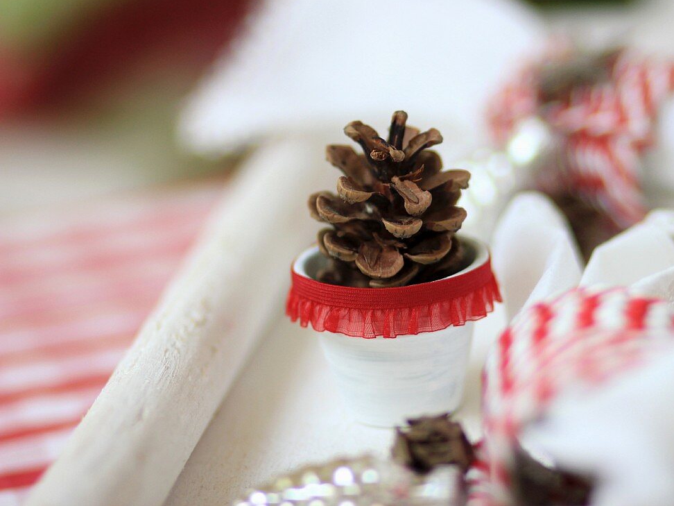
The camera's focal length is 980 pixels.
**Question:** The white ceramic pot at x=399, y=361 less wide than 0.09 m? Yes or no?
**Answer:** yes

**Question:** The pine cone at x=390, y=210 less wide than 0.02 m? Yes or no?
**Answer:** no

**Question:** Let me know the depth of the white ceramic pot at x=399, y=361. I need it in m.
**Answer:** 0.230 m

